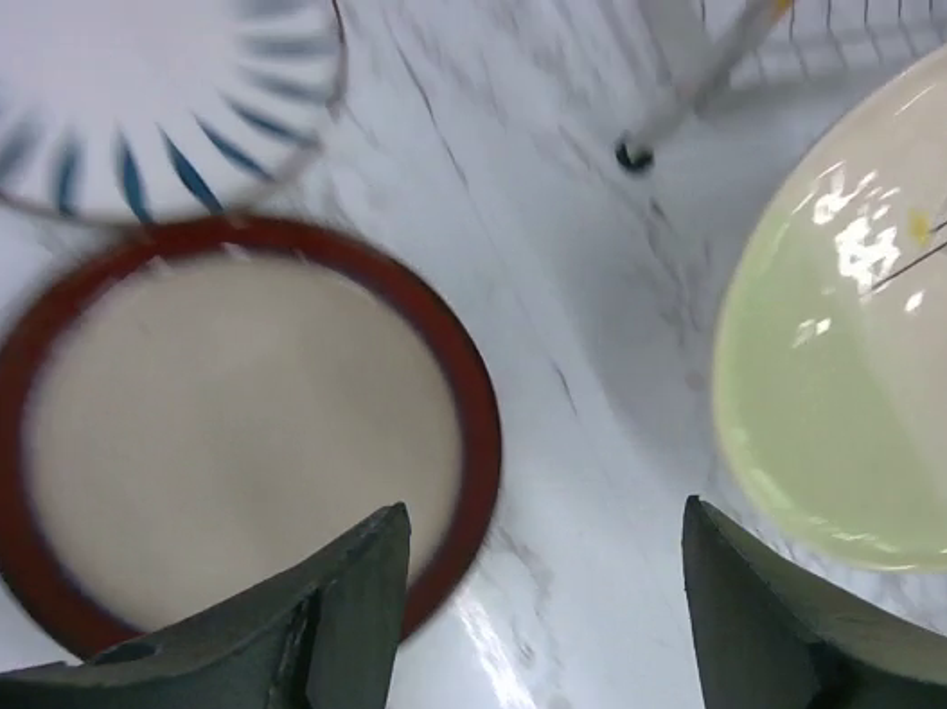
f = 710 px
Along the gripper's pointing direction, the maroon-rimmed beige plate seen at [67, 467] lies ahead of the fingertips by 0.085 metres.
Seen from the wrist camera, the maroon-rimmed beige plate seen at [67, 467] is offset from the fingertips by 0.190 metres to the left.
